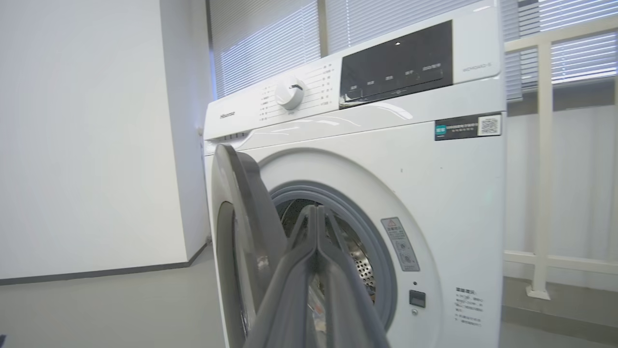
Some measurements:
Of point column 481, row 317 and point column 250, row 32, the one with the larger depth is point column 250, row 32.
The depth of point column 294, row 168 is 0.40 metres.
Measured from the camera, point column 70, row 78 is 1.30 metres away.
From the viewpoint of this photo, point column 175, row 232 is 1.52 metres away.
